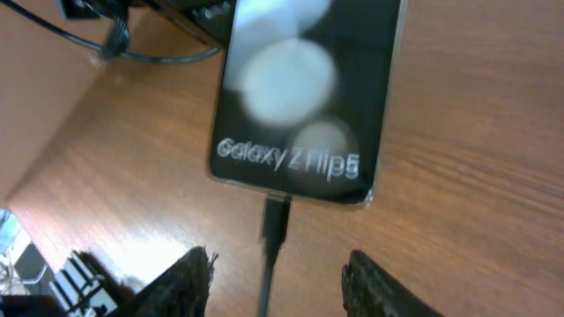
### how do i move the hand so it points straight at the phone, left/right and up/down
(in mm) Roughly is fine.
8 to the right; 44 up

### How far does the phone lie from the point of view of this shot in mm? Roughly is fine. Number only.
105

